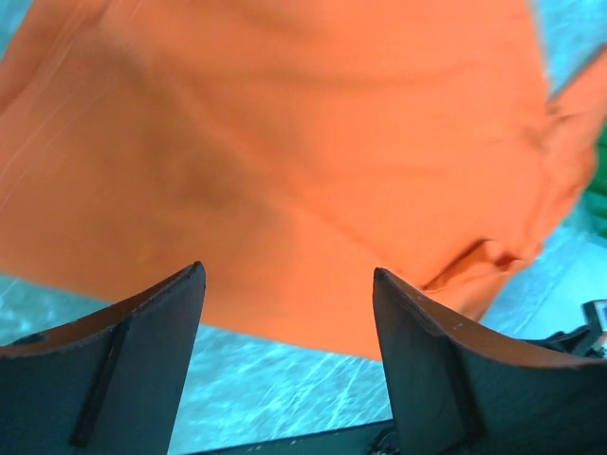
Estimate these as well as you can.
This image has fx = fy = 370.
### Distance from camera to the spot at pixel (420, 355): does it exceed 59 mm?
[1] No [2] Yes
2

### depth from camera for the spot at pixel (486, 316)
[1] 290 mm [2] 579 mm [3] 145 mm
2

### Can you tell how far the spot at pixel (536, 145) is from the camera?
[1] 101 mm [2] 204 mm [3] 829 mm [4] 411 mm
4

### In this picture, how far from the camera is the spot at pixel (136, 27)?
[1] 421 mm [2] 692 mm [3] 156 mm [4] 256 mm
3

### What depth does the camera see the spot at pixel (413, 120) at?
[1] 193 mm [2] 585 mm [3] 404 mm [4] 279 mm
4

